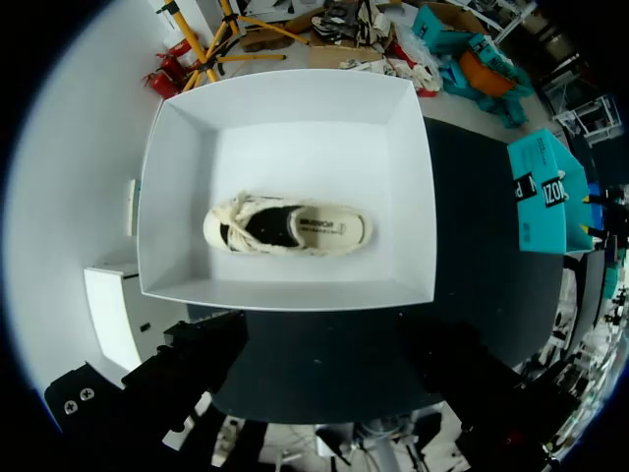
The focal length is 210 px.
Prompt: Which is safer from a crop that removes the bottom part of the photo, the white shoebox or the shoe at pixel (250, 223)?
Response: The white shoebox.

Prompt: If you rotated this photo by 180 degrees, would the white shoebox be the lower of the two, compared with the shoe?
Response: Yes.

